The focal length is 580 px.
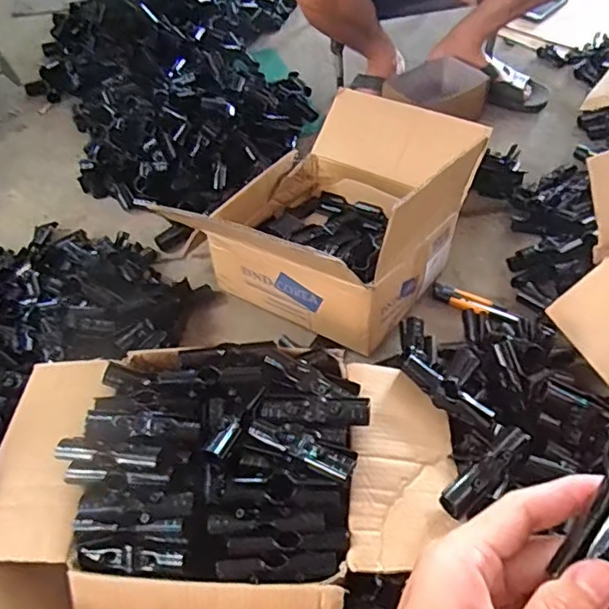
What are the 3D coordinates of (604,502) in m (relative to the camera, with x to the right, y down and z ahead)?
(0.128, 0.084, 0.248)

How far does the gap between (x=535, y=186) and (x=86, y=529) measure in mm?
992

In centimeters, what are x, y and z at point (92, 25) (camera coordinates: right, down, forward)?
(-54.6, -72.1, 149.9)

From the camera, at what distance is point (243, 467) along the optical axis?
0.677 meters

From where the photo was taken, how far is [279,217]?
108.6 centimetres

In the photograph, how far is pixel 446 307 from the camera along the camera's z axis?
3.283 ft

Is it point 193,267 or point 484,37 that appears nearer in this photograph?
point 193,267

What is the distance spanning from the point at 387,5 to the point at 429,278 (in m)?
0.849

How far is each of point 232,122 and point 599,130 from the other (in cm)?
80.4

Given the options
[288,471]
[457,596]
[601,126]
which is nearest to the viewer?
[457,596]

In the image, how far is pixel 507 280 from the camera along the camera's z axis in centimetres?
104.7

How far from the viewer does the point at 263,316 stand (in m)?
1.013

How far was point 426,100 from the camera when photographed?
1363mm

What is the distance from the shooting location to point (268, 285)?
94.9 cm

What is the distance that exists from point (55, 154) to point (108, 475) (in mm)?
916

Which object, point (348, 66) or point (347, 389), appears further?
point (348, 66)

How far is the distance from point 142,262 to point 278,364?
0.420 m

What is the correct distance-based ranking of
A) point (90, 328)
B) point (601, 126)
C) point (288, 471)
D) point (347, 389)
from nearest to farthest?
point (288, 471), point (347, 389), point (90, 328), point (601, 126)

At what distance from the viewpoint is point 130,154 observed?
1169mm

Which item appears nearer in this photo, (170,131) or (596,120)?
(170,131)

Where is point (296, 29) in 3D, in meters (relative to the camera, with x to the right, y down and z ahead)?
(-0.023, -0.761, 1.608)

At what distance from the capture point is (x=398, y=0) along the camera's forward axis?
144.3 cm

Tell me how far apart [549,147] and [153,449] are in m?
1.051
